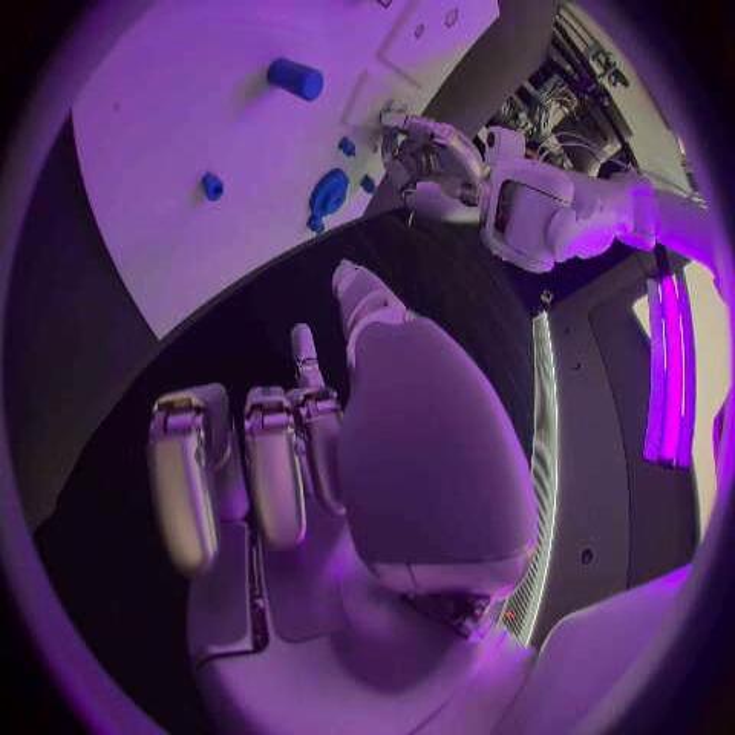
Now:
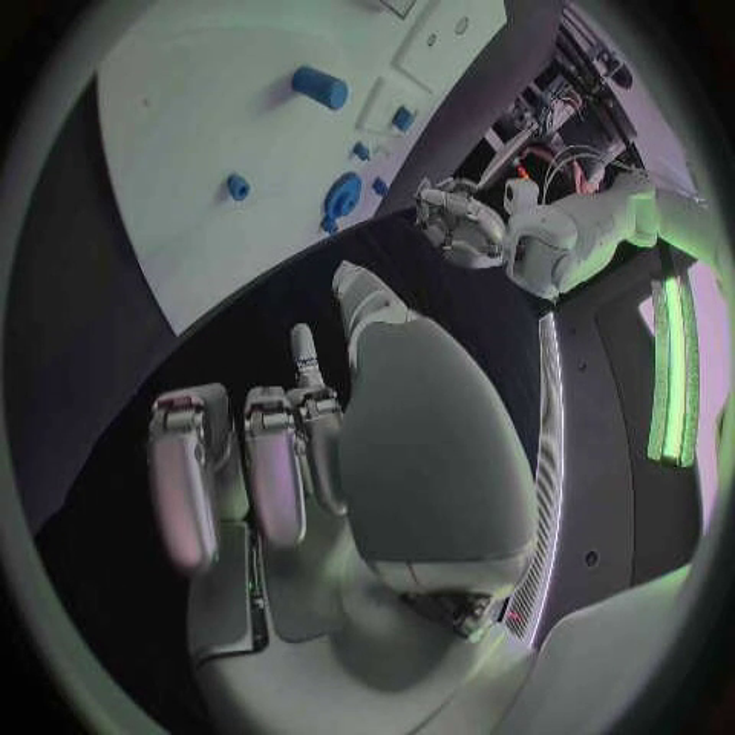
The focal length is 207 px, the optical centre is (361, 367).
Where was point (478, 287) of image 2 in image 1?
[472, 287]
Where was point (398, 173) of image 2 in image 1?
[388, 171]
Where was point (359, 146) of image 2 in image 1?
[344, 141]
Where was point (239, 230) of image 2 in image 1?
[218, 230]
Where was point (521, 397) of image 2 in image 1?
[517, 398]
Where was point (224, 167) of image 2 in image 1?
[199, 167]
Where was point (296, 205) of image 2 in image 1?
[278, 204]
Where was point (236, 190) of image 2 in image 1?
[210, 190]
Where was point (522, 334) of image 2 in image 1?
[517, 335]
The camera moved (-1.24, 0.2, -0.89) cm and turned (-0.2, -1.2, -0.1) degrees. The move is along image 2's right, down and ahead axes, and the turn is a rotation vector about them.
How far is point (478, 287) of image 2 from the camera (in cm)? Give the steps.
Match in image 1: (472, 287)
Lens distortion: too large to triangulate
Estimated depth ≈ 131.8 cm
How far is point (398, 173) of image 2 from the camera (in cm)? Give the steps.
Match in image 1: (388, 171)
Lens distortion: too large to triangulate
Estimated depth ≈ 31.4 cm
